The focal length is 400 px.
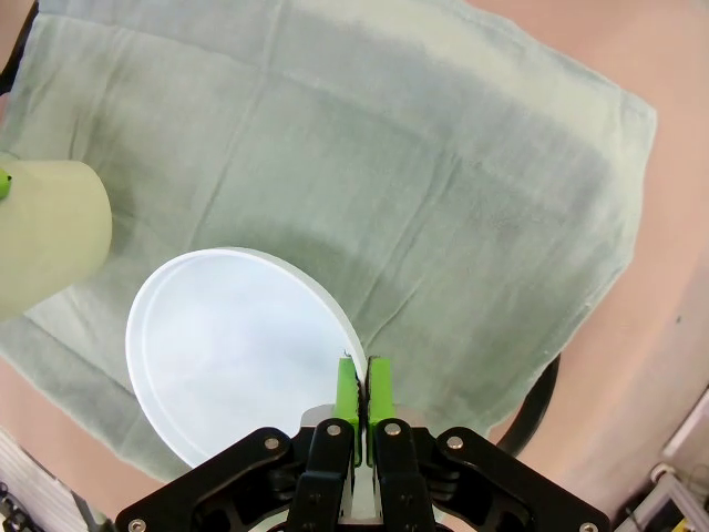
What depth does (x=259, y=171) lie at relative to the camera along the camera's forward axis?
0.193 metres

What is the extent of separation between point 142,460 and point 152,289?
0.140m

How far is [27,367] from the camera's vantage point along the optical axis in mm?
222

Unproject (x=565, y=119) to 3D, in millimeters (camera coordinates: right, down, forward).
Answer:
(101, -76, 170)

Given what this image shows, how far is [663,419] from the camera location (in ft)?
3.802

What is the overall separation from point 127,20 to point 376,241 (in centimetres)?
19.8

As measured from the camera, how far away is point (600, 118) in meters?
0.177

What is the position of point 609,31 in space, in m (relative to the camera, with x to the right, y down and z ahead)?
(0.141, -0.137, 0.165)

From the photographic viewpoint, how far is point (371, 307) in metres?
0.202

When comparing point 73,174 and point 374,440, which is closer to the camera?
point 374,440

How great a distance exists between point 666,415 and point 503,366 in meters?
1.543

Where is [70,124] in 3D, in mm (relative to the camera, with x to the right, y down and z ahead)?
(-183, -94, 194)

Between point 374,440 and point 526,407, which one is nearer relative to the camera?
point 374,440

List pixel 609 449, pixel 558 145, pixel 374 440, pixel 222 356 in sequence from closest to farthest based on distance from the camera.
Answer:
1. pixel 374 440
2. pixel 558 145
3. pixel 222 356
4. pixel 609 449

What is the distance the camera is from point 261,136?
7.44 inches

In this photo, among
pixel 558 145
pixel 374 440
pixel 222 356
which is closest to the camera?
pixel 374 440

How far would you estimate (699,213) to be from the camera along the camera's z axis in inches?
7.13

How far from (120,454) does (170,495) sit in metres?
0.201

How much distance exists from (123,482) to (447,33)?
0.395m

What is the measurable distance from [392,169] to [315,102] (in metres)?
0.050

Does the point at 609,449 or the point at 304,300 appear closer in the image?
the point at 304,300

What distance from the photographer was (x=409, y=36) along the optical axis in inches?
6.48

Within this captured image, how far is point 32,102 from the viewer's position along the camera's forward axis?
189 mm
